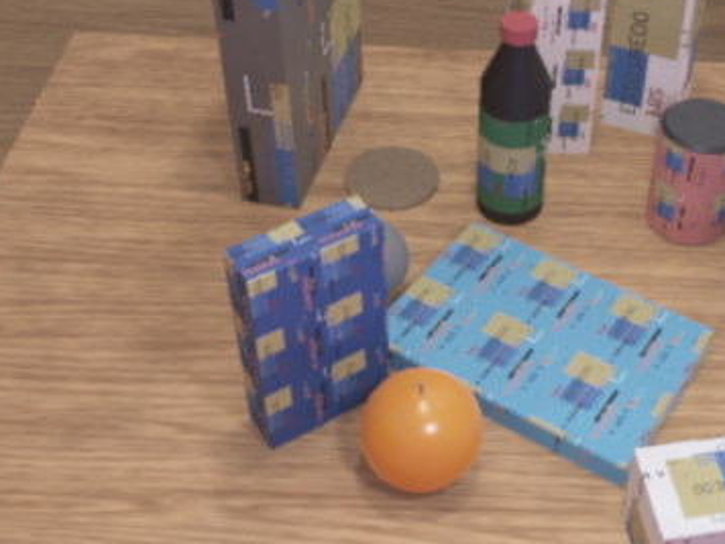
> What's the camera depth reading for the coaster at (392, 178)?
104.7 cm
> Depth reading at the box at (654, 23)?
99.7 cm
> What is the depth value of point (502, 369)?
86.1 cm
